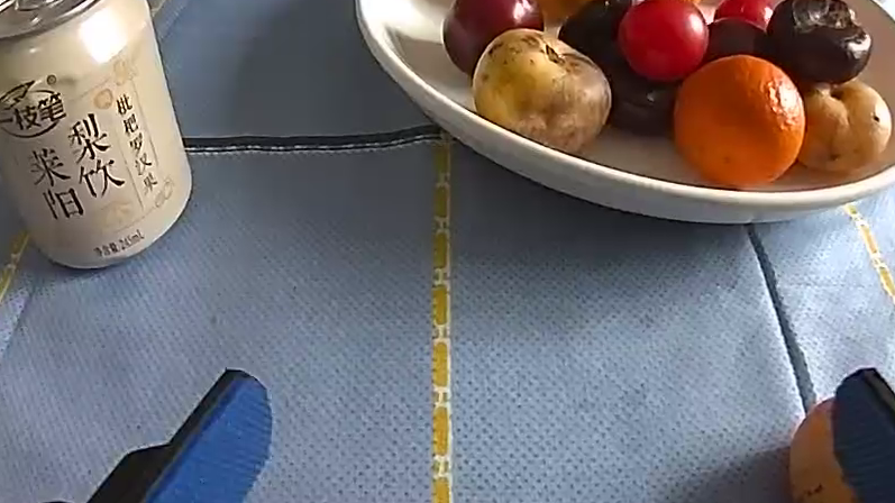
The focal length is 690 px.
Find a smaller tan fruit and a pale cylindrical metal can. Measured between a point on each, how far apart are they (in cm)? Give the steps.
Smaller tan fruit: at (537, 88), depth ≈ 21.6 cm
Pale cylindrical metal can: at (63, 76), depth ≈ 15.0 cm
Difference in the image plane ≈ 12.6 cm
Depth difference = 21.6 - 15.0 = 6.6 cm
Total distance = √(difference in the image plane² + depth difference²) = √(12.6² + 6.6²) = 14.2 cm
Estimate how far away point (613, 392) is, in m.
0.191
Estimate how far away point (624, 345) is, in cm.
20.2
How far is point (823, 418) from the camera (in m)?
0.164
